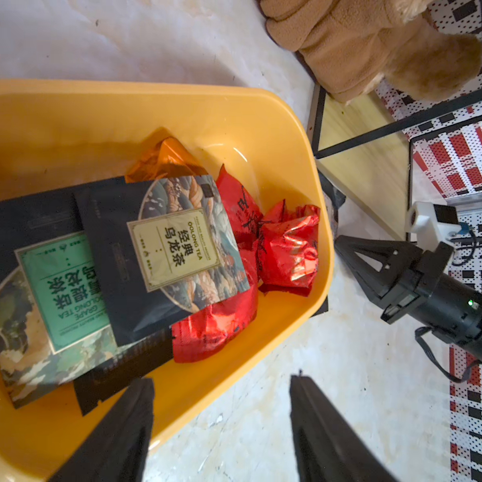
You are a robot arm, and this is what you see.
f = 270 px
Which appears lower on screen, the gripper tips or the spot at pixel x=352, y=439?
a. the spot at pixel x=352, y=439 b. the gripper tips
a.
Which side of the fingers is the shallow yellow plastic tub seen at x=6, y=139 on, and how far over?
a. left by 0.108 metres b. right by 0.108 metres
a.
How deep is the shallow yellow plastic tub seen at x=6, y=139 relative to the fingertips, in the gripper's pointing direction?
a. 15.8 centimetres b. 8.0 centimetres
b.
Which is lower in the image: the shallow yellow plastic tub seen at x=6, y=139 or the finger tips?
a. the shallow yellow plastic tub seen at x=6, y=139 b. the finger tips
b.
